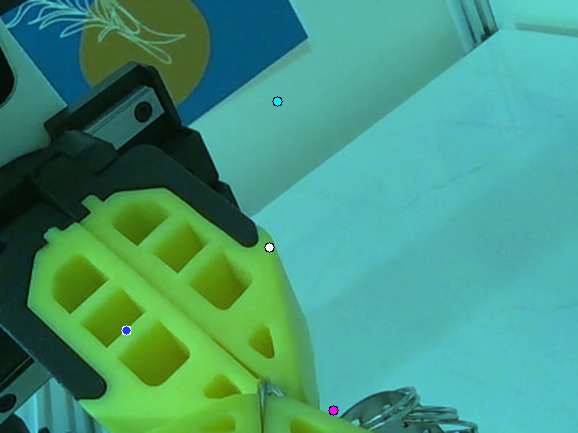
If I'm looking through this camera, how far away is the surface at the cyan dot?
roughly 30.8in
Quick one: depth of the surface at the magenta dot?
roughly 18.5in
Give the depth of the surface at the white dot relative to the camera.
roughly 4.8in
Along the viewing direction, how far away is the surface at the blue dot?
roughly 4.6in
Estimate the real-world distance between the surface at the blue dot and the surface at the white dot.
roughly 1.3in
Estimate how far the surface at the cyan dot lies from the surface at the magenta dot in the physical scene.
roughly 17.6in
